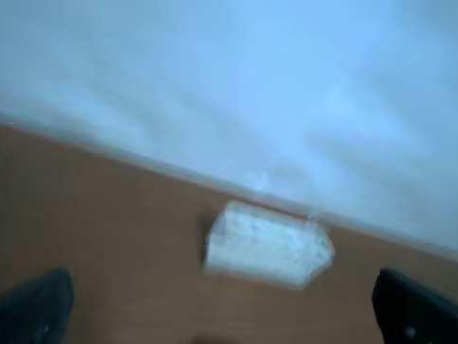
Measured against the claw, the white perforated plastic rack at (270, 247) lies right.
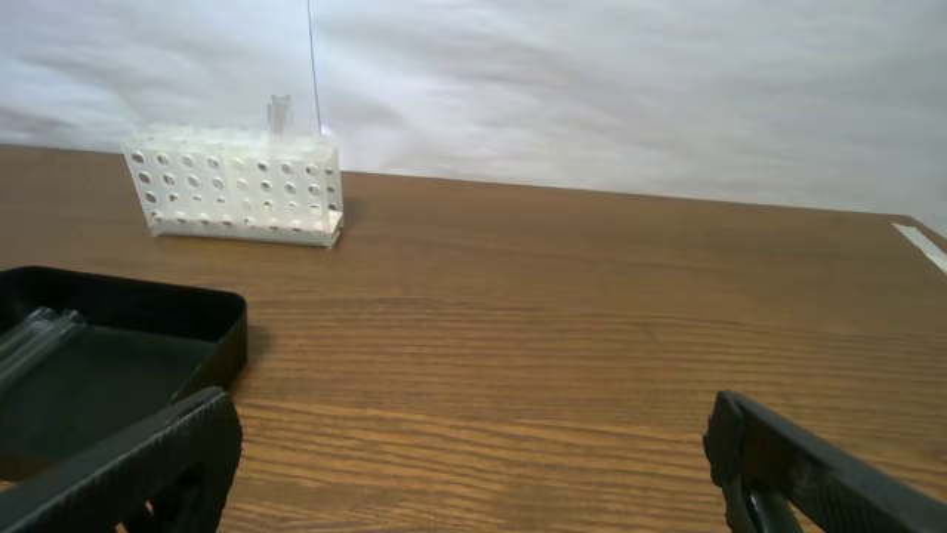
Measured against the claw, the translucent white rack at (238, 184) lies left.
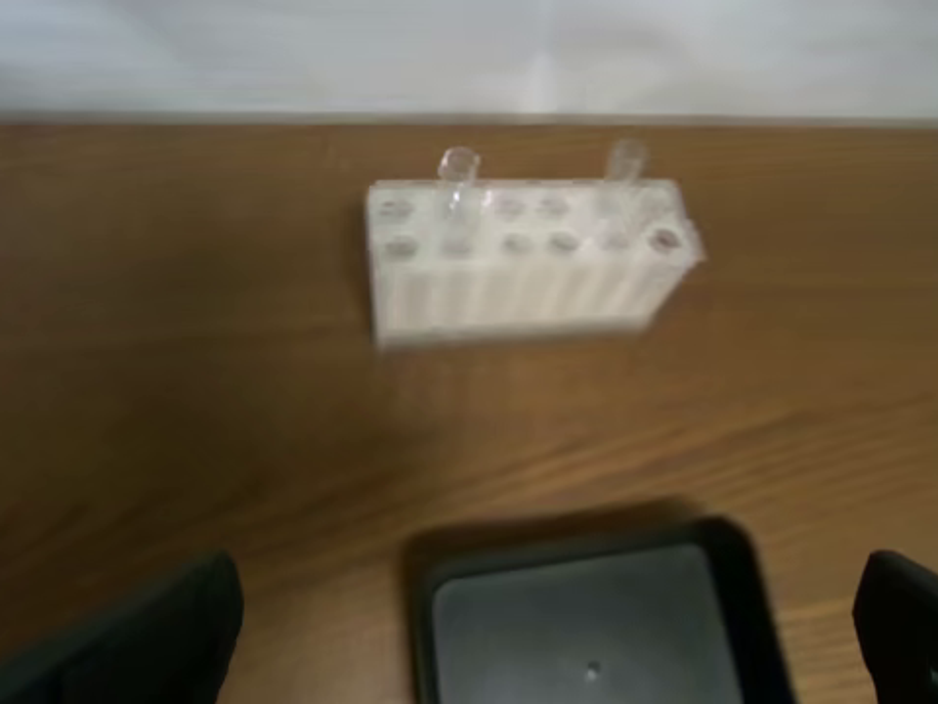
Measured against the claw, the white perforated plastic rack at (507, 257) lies left.
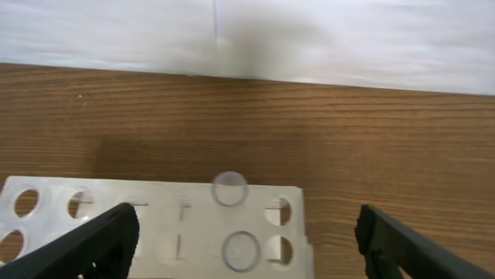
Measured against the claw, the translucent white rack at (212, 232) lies left.
